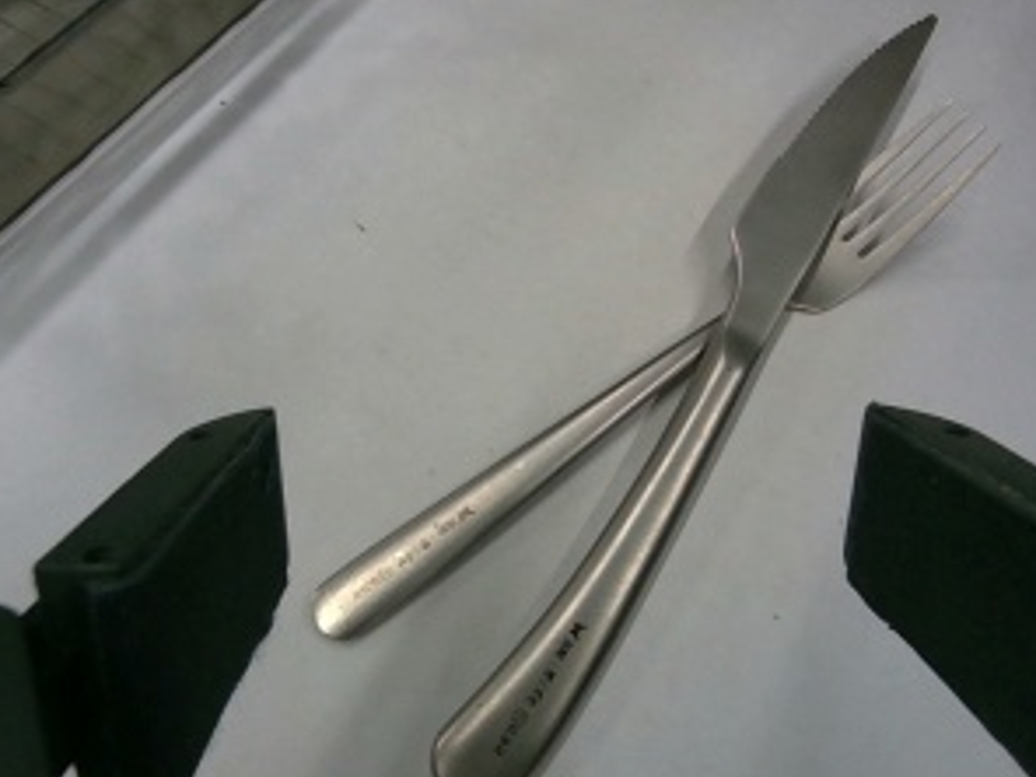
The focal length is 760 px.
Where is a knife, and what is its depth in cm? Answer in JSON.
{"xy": [495, 740], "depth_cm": 14.5}
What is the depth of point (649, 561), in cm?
16.3
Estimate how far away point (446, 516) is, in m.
0.163
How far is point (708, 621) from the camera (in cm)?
15.9
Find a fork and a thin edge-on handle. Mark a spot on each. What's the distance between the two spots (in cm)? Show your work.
Fork: pixel (918, 176), depth ~ 21.0 cm
Thin edge-on handle: pixel (376, 582), depth ~ 15.6 cm
Gap in the image plane ~ 17.3 cm
Depth gap = 21.0 - 15.6 = 5.4 cm
Straight-line distance = sqrt(gap in the image plane**2 + depth gap**2) = sqrt(17.3**2 + 5.4**2) = 18.1 cm
